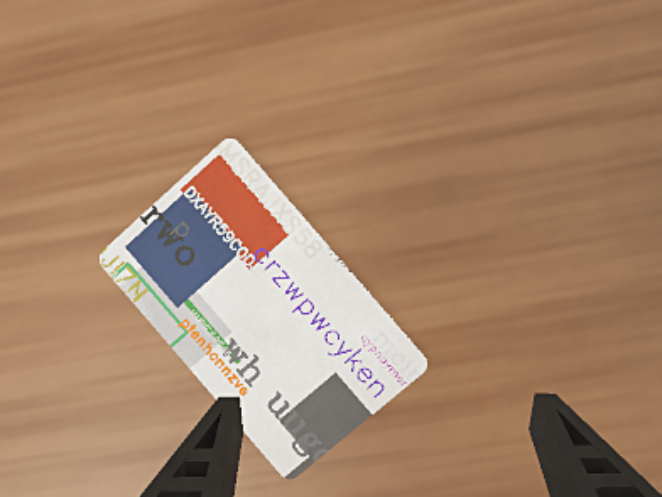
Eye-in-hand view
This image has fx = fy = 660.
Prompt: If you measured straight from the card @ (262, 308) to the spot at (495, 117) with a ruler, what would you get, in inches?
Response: 3.3

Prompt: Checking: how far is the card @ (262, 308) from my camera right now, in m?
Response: 0.189

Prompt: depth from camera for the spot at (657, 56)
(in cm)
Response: 17.3

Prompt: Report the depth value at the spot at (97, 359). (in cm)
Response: 19.6

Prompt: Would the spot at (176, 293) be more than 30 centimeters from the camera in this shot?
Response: No.

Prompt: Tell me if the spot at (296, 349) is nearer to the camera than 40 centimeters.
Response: Yes.

